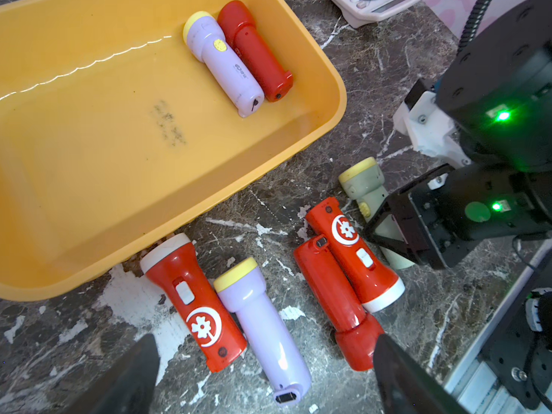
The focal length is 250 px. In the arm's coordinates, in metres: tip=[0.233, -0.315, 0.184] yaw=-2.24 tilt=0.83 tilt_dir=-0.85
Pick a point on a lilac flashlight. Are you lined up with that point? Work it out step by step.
Lilac flashlight: pixel (264, 331)
Spot straight below the gripper: (236, 318)
Gap right in the picture ≈ 0.026 m
Gap up in the picture ≈ -0.010 m
Picture right, in the arm's axes = (cos(yaw), sin(yaw)) = (cos(-2.24), sin(-2.24)) = (-0.620, -0.784)
Picture up, in the arm's axes = (-sin(yaw), cos(yaw)) = (0.784, -0.620)
Move = gap right × picture right + gap up × picture up = 0.026 × (-0.620, -0.784) + (-0.010) × (0.784, -0.620) = (-0.024, -0.014) m
Target = tip + move = (0.233, -0.315) + (-0.024, -0.014) = (0.209, -0.329) m
Length of the move = √((-0.024)² + (-0.014)²) = 0.028 m
Lined up (within 0.02 m)? 0.028 ≥ 0.02, so no
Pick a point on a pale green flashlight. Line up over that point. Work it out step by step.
Pale green flashlight: pixel (363, 183)
Spot straight below the gripper: (236, 318)
Gap right in the picture ≈ 0.139 m
Gap up in the picture ≈ 0.133 m
Picture right, in the arm's axes = (cos(yaw), sin(yaw)) = (cos(-2.24), sin(-2.24)) = (-0.620, -0.784)
Picture up, in the arm's axes = (-sin(yaw), cos(yaw)) = (0.784, -0.620)
Move = gap right × picture right + gap up × picture up = 0.139 × (-0.620, -0.784) + 0.133 × (0.784, -0.620) = (0.018, -0.191) m
Target = tip + move = (0.233, -0.315) + (0.018, -0.191) = (0.251, -0.506) m
Length of the move = √(0.018² + (-0.191)²) = 0.192 m
Lined up before the move (within 0.02 m)? 0.192 ≥ 0.02, so no
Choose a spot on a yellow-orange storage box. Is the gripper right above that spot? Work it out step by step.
Yellow-orange storage box: pixel (337, 97)
Spot straight below the gripper: (236, 318)
Gap right in the picture ≈ 0.096 m
Gap up in the picture ≈ 0.206 m
Picture right, in the arm's axes = (cos(yaw), sin(yaw)) = (cos(-2.24), sin(-2.24)) = (-0.620, -0.784)
Picture up, in the arm's axes = (-sin(yaw), cos(yaw)) = (0.784, -0.620)
Move = gap right × picture right + gap up × picture up = 0.096 × (-0.620, -0.784) + 0.206 × (0.784, -0.620) = (0.102, -0.203) m
Target = tip + move = (0.233, -0.315) + (0.102, -0.203) = (0.335, -0.518) m
Length of the move = √(0.102² + (-0.203)²) = 0.227 m
Lined up (within 0.02 m)? 0.227 ≥ 0.02, so no
